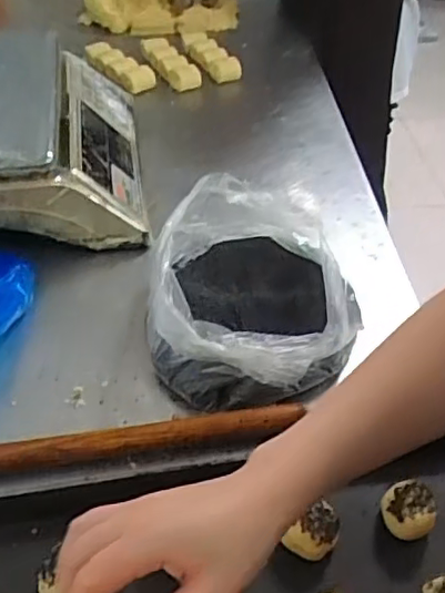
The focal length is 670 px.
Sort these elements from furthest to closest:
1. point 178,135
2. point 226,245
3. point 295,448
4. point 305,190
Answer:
point 178,135 → point 305,190 → point 226,245 → point 295,448

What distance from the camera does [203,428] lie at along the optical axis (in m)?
0.593

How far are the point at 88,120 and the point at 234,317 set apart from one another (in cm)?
31.5

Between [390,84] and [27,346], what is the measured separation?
1042mm

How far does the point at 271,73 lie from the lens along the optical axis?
4.020 ft

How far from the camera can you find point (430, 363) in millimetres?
432

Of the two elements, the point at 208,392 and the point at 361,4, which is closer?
the point at 208,392

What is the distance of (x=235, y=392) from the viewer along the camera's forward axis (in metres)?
0.621

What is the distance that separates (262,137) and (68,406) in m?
0.546

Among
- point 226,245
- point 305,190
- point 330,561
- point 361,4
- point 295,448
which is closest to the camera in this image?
point 295,448

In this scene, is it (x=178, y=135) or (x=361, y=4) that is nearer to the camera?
(x=178, y=135)

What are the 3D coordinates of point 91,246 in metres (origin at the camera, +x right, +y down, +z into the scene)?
(-0.152, -0.058, 0.782)

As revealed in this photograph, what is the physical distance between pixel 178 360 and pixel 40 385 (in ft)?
0.442

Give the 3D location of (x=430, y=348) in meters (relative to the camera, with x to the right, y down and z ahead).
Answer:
(0.136, 0.034, 0.434)

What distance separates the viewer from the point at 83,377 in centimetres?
66.0

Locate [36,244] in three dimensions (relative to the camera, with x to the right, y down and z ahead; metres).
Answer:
(-0.209, -0.059, 0.761)

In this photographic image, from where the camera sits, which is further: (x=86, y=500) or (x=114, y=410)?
(x=114, y=410)

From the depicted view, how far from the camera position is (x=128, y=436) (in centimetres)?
58.2

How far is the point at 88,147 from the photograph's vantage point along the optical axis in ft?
2.529

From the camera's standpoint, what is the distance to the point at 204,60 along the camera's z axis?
1155 mm

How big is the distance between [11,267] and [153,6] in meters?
0.815

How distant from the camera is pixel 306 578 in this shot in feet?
1.710

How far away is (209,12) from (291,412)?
97.5cm
